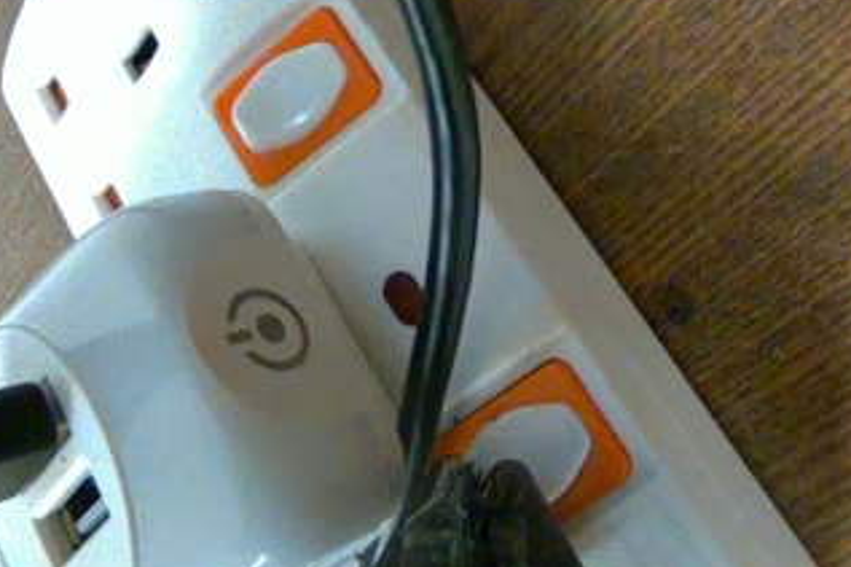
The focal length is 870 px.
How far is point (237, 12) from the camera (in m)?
0.117
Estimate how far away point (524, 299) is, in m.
0.102
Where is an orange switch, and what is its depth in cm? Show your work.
Position in the image: (310, 87)
Endpoints: (236, 148), (355, 48)
Span in pixels = √((355 - 236)² + (148 - 48)²) = 155 px
Actual span ≈ 2.1 cm
Depth = focal length × actual span / span in pixels = 870 × 2.1 / 155 = 11.8 cm
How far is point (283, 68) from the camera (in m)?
0.113
